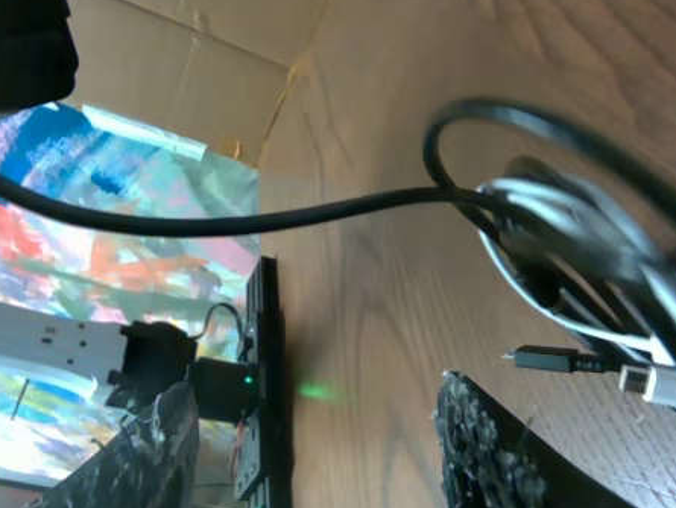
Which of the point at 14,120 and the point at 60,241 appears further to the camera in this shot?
the point at 60,241

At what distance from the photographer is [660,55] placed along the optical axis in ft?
0.723

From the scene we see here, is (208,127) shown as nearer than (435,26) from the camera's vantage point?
No

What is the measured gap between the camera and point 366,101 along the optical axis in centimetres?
52.6

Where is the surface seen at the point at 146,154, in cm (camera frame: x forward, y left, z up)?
(96.0, 38.3, 19.9)

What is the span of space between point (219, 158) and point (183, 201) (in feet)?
0.438

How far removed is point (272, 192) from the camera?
2.617 feet

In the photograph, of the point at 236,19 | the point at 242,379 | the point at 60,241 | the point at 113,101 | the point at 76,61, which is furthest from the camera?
the point at 60,241

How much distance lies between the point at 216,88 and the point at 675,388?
87.0 centimetres

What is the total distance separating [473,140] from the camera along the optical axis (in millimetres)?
330

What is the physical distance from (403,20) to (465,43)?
147 mm

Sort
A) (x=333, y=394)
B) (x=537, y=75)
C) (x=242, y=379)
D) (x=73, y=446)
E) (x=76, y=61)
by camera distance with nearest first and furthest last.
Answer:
1. (x=76, y=61)
2. (x=537, y=75)
3. (x=333, y=394)
4. (x=242, y=379)
5. (x=73, y=446)

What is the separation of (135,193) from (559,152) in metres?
0.930

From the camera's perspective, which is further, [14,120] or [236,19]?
[14,120]

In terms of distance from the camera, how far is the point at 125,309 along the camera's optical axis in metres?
1.246

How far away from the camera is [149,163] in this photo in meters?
0.973

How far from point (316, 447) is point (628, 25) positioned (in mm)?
359

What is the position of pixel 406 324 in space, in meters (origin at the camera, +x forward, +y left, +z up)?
(0.344, -0.046, -0.049)

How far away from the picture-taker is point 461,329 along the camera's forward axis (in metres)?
0.292

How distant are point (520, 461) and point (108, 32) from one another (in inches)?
36.47

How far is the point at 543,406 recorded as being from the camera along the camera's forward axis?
22.7cm

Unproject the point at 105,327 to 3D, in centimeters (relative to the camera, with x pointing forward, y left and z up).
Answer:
(46.3, 22.6, -7.2)

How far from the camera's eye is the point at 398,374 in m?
0.338
